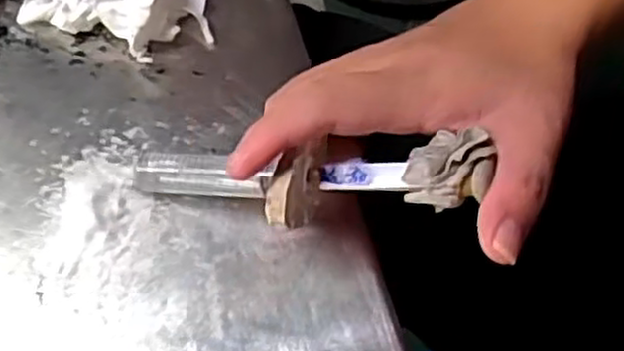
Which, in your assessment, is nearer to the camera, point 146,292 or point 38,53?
point 146,292

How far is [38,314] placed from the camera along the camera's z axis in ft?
1.067

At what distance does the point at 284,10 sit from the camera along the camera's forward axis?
1.326ft

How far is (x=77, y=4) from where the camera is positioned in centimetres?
37.6

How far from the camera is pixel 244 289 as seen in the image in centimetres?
33.5

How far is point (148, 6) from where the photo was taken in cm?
36.2

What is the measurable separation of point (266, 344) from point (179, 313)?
0.041 m

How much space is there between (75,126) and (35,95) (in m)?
0.027

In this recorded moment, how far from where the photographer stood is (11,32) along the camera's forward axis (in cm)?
38.3

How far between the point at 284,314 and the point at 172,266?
2.16 inches

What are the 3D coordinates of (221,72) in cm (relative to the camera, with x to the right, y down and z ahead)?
(-4.6, -5.1, 38.4)

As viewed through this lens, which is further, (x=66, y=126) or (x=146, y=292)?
(x=66, y=126)

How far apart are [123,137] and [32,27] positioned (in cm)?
7.8

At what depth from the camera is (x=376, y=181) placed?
293 millimetres

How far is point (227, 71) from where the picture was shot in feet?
1.259

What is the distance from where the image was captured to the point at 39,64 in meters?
0.377

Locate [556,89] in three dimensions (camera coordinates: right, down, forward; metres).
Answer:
(0.093, -0.032, 0.297)

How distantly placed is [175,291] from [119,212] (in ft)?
0.149

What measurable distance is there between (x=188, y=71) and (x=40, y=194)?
95mm

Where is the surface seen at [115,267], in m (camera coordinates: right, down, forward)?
(-0.088, 0.041, 0.333)

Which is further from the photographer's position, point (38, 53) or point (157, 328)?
point (38, 53)
